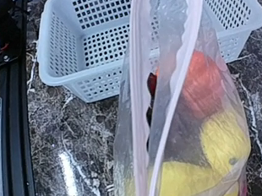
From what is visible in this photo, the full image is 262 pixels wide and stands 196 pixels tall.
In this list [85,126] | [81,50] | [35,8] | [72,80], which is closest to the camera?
[72,80]

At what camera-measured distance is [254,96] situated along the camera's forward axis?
0.425m

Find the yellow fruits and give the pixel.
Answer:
[178, 187]

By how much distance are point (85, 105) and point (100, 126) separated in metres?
0.053

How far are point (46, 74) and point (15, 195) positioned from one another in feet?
0.634

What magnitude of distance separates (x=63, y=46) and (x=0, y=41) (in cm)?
23.2

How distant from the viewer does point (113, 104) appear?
1.568 feet

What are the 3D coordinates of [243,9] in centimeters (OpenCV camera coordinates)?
(18.1, -14.5, 43.1)

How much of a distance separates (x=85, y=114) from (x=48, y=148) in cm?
8.2

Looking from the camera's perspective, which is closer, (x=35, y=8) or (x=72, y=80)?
(x=72, y=80)

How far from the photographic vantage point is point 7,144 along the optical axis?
0.476 m

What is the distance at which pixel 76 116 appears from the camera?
47.8cm

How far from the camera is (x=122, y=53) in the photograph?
54.8cm

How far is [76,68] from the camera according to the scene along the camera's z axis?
52.2 cm

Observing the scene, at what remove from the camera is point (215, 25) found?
0.541 meters

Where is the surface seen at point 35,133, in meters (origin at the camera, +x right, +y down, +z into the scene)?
(-0.165, 0.060, 0.476)

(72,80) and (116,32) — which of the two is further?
(116,32)

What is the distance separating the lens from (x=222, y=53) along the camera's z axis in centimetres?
43.5
